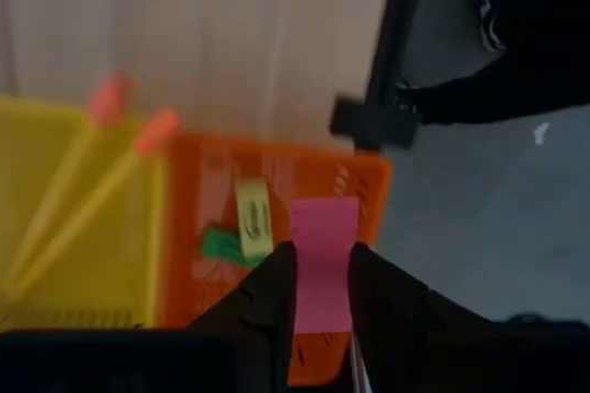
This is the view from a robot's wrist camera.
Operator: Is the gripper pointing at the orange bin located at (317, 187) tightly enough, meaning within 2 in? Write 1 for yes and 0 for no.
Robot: 1
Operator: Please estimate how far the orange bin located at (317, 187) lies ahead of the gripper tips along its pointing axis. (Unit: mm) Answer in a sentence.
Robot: In the gripper's forward direction, the gap from the tips to the orange bin located at (317, 187) measures 139 mm.
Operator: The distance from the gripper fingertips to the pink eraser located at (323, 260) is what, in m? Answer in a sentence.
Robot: The distance from the fingertips to the pink eraser located at (323, 260) is 0.004 m.
